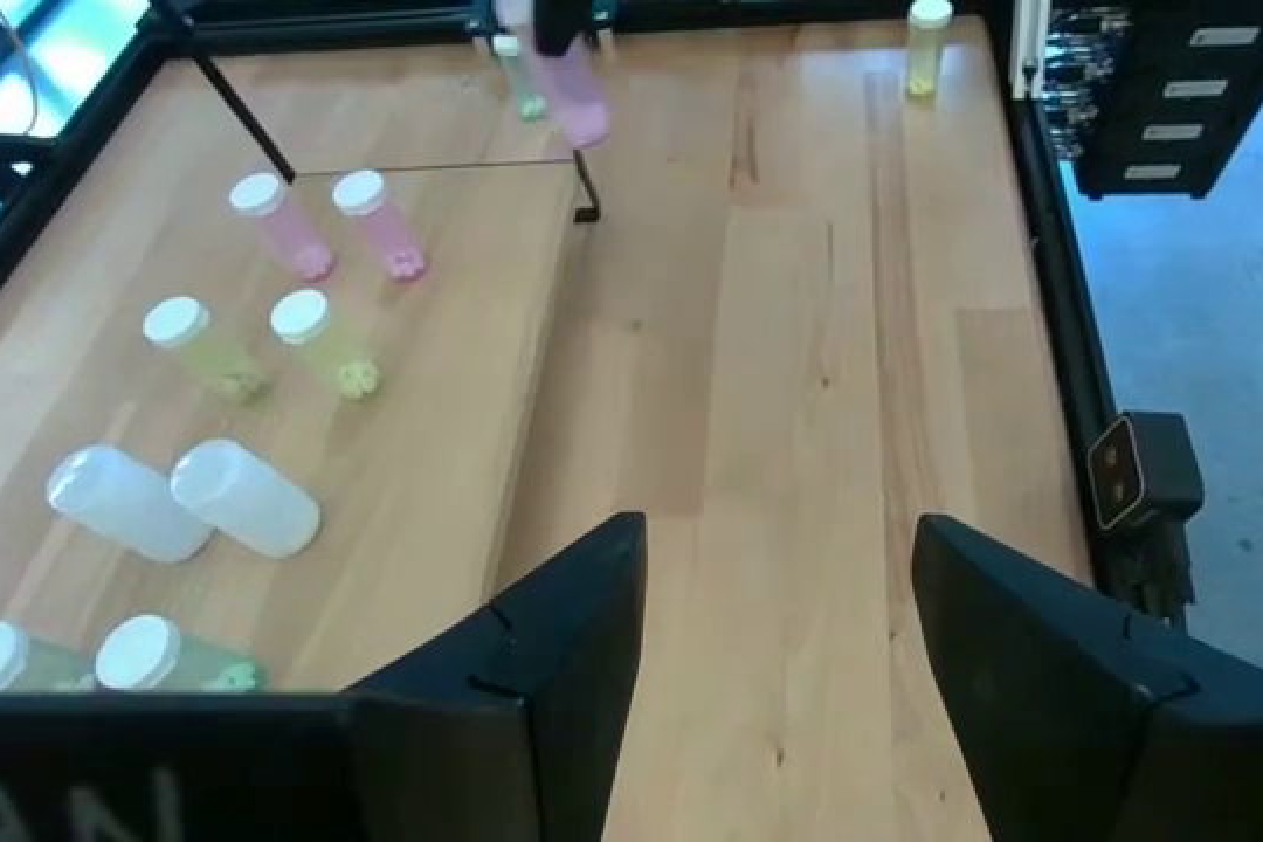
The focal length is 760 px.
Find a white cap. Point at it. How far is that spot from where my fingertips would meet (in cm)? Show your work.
Where the fingertips would meet: at (781, 559), depth: about 11.0 cm
White cap: at (139, 646), depth: about 27.3 cm
Ahead = object depth - fingertip depth = 27.3 - 11.0 = 16.3 cm
Right of the fingertips: about -21.9 cm
Down from the fingertips: about 6.1 cm
Total distance = sqrt(ahead^2 + right^2 + down^2) = sqrt(16.3^2 + (-21.9)^2 + 6.1^2) = 28.0 cm
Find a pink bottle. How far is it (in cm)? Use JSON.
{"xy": [265, 202], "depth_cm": 39.9}
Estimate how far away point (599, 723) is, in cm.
8.1
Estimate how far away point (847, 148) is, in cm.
53.0
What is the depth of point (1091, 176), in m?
0.693
